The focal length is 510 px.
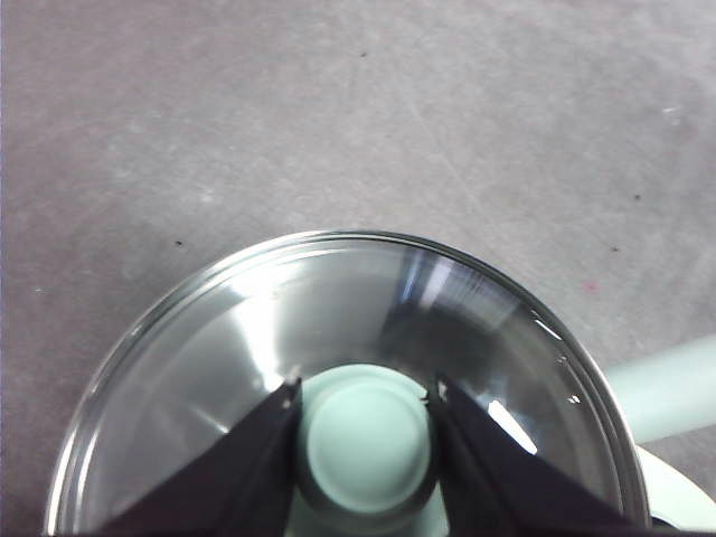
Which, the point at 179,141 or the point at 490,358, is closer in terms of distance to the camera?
the point at 490,358

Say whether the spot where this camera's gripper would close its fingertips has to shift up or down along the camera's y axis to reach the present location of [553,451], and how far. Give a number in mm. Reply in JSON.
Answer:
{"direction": "down", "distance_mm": 25}

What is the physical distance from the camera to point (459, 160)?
1.248 ft

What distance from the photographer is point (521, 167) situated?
1.249ft

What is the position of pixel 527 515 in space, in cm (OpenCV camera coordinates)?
(2.2, 3.3, 6.9)

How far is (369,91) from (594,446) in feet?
1.085

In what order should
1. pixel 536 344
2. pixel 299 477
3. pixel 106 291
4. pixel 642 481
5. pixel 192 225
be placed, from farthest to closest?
pixel 192 225 > pixel 106 291 > pixel 536 344 > pixel 642 481 > pixel 299 477

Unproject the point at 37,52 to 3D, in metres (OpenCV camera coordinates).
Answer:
(-0.263, -0.174, 0.407)

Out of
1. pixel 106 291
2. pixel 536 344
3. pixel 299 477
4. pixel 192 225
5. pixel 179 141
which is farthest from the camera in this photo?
pixel 179 141

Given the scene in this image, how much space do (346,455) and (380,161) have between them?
30.1 cm

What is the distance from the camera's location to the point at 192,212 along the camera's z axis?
34.4 centimetres

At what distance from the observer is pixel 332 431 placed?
100 millimetres

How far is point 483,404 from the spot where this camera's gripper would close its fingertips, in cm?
5.7

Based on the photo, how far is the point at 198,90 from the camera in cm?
39.6

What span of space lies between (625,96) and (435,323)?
35.1 cm

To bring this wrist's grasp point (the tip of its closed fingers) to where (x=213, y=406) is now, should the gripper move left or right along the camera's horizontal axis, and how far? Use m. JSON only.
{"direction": "left", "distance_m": 0.049}

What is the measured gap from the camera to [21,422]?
0.275m

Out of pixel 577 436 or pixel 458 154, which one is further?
pixel 458 154

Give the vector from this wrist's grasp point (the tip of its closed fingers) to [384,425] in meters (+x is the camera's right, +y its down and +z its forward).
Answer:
(0.003, 0.002, -0.022)

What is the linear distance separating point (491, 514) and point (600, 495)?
87 mm

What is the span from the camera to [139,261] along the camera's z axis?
324 mm

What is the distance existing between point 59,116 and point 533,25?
39.9 cm

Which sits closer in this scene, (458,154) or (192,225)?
(192,225)

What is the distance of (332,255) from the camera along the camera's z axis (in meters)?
0.173

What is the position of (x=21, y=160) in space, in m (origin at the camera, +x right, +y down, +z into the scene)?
(-0.241, -0.076, 0.356)

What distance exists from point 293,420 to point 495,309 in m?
0.089

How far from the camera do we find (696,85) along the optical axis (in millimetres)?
433
